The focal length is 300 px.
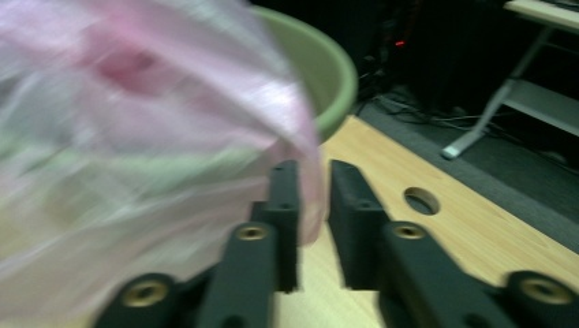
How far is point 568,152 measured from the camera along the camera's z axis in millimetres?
1643

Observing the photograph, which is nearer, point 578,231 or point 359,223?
point 359,223

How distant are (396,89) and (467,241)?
6.198 feet

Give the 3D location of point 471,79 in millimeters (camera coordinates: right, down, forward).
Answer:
(1001, -461, 1615)

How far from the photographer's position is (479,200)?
41.3 centimetres

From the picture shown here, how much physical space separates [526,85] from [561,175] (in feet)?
1.747

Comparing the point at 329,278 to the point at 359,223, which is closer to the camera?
the point at 359,223

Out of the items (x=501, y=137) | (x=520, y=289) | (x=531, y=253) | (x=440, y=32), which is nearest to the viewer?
(x=520, y=289)

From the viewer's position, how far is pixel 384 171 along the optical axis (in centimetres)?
42.8

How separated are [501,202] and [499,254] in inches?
50.14

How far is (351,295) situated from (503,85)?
1.740 meters

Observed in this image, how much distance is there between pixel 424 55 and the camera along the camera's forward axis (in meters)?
1.682

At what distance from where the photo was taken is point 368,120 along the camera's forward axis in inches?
68.45

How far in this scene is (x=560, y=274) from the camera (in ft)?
1.110

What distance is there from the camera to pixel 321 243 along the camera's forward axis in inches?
12.72

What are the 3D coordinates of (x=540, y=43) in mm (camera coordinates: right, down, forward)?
(1166, -562, 1370)

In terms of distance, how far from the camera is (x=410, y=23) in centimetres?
180.2

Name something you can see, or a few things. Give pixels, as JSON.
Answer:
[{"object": "bag", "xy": [310, 198]}]
